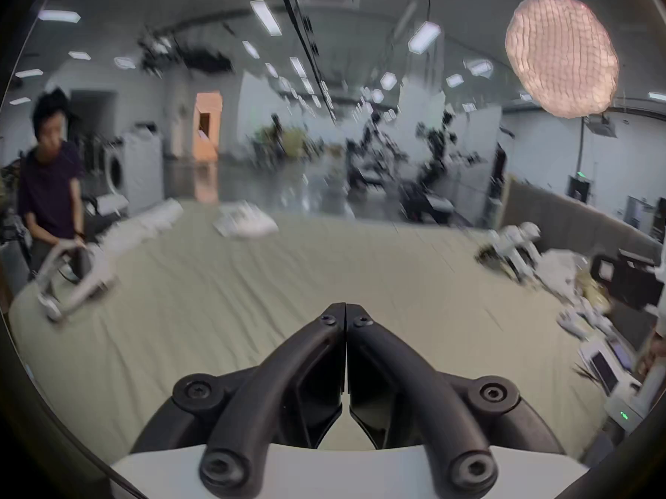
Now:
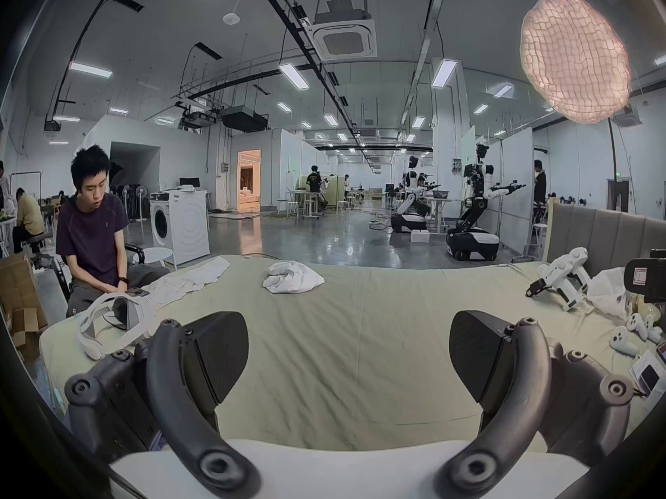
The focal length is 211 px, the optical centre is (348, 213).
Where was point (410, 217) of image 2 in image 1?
[368, 174]
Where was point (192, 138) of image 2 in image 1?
[151, 80]
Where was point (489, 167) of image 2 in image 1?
[452, 136]
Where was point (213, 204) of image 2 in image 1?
[169, 151]
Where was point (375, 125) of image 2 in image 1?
[343, 77]
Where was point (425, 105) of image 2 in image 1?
[398, 66]
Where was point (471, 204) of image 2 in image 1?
[430, 170]
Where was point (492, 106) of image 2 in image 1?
[467, 81]
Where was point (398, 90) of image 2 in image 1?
[374, 47]
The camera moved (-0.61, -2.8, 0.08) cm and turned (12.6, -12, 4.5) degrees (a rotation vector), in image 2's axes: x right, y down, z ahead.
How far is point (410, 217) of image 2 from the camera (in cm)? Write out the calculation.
In image 1: (368, 174)
Lens distortion: small
With the camera's turn undone = (368, 174) rotated by (-12.6, 12, -4.5) degrees = (412, 217)
Parallax in x = 412 - 410 = 2 px, too small to triangulate
Depth by eye ≈ 400.7 cm
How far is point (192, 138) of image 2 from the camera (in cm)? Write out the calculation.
In image 1: (151, 80)
Lens distortion: too large to triangulate
Depth by eye ≈ 572.9 cm
